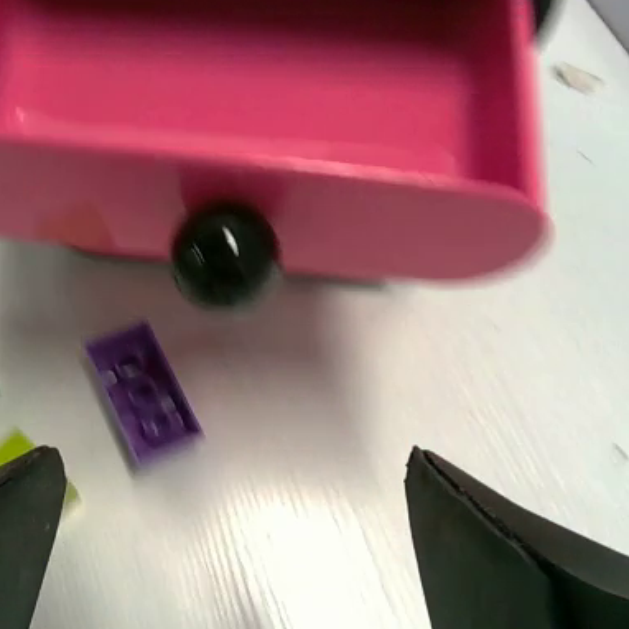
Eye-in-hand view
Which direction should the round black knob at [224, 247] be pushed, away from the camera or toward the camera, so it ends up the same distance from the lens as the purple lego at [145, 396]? away from the camera
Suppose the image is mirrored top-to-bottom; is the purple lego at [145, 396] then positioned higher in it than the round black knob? yes
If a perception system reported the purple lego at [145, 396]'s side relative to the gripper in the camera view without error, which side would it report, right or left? left
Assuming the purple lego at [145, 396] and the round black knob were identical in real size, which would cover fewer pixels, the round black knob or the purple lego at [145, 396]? the purple lego
